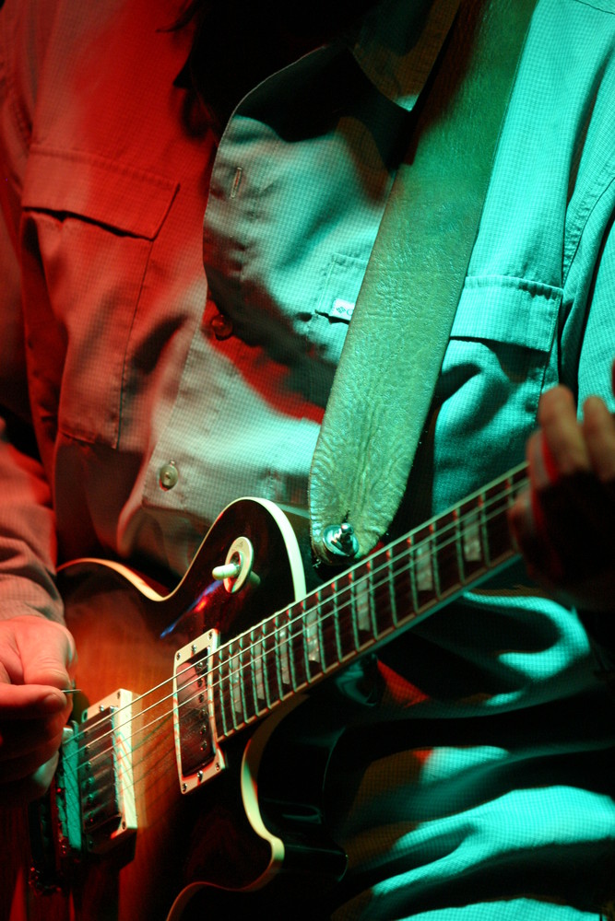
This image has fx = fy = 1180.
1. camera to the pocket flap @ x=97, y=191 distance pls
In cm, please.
80.0
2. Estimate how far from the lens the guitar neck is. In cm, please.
59.7
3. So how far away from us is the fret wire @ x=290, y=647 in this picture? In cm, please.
63.1
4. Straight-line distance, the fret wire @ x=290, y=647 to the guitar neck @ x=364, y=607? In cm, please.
5.7
